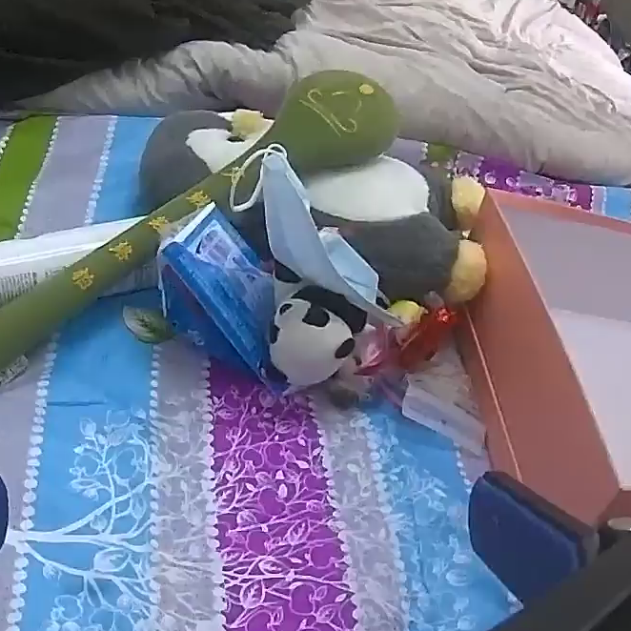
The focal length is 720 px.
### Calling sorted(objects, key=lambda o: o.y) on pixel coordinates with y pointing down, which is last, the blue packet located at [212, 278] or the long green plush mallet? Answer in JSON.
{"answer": "the blue packet"}

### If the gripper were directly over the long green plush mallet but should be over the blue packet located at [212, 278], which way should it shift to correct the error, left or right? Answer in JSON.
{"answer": "left"}

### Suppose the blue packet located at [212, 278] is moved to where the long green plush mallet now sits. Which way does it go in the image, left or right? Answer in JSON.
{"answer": "right"}

